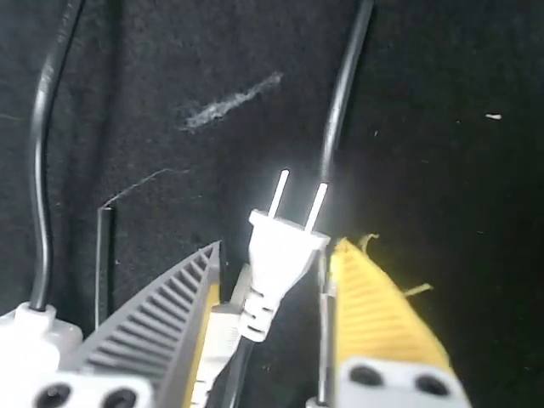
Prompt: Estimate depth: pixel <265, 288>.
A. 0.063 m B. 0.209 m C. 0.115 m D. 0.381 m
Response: C

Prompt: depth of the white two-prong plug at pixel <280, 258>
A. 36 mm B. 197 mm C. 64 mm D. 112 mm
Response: D

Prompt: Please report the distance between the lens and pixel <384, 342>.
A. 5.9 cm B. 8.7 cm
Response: B

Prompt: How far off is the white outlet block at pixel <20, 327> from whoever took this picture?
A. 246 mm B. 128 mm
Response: B

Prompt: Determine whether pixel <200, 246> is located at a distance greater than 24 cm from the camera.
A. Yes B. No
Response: B

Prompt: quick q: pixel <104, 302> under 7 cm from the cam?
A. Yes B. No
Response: B

